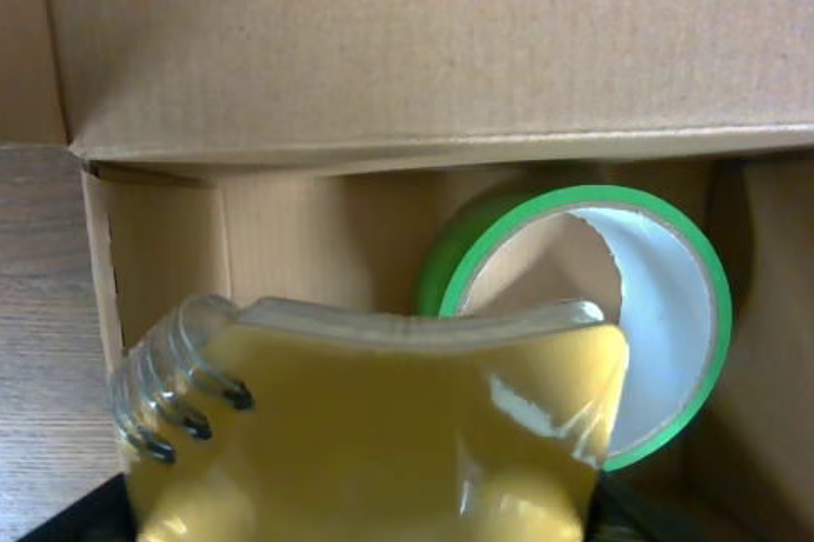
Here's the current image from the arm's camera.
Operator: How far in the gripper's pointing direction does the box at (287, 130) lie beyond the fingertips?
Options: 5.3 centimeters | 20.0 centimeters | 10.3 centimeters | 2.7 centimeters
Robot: 2.7 centimeters
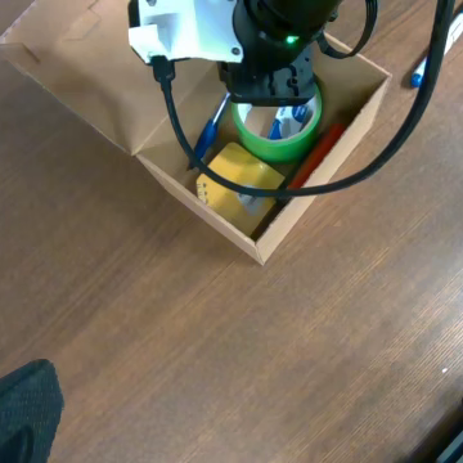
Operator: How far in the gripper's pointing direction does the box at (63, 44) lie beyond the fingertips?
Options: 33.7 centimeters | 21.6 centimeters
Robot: 33.7 centimeters
